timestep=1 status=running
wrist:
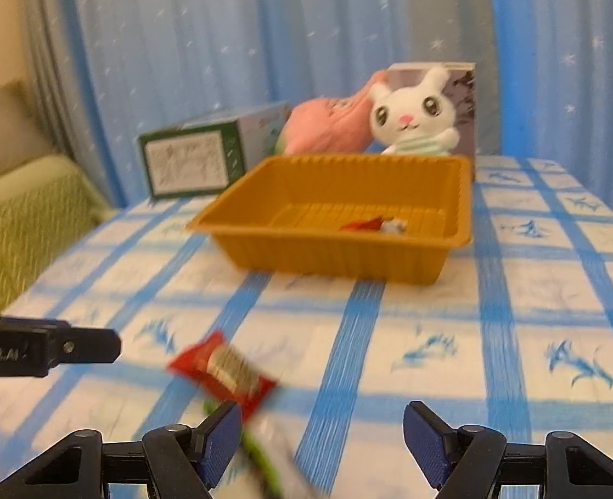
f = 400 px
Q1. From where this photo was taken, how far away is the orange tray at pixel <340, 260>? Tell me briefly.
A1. It's roughly 380 mm from the lens.

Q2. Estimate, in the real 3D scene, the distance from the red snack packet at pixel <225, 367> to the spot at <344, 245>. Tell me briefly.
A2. About 159 mm apart.

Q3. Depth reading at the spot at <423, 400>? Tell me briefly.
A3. It's roughly 249 mm from the lens.

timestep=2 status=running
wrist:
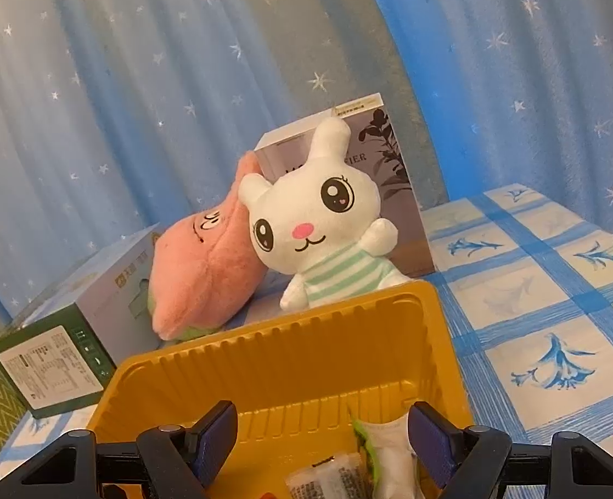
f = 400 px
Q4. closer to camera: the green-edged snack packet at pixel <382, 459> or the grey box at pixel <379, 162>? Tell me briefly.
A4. The green-edged snack packet is closer.

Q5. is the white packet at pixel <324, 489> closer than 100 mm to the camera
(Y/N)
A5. N

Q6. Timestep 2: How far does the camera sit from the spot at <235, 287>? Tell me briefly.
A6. It's roughly 457 mm from the lens.

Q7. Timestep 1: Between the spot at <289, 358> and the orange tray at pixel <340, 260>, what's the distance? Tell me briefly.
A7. About 113 mm apart.

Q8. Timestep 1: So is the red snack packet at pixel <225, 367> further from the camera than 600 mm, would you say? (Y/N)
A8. N

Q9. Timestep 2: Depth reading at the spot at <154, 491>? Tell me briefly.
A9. It's about 63 mm away.

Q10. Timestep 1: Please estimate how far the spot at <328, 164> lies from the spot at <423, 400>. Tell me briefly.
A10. I'd say 353 mm.

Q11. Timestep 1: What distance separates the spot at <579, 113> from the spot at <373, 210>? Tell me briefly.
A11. Around 518 mm, point to point.

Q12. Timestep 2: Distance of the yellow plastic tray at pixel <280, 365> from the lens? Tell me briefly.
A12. 295 mm, roughly.

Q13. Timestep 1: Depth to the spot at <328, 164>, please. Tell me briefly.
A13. Its depth is about 530 mm.

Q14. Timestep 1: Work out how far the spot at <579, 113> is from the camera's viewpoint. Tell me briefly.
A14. Depth: 652 mm.

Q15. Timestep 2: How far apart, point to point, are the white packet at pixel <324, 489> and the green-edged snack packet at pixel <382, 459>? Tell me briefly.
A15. It comes to 38 mm.

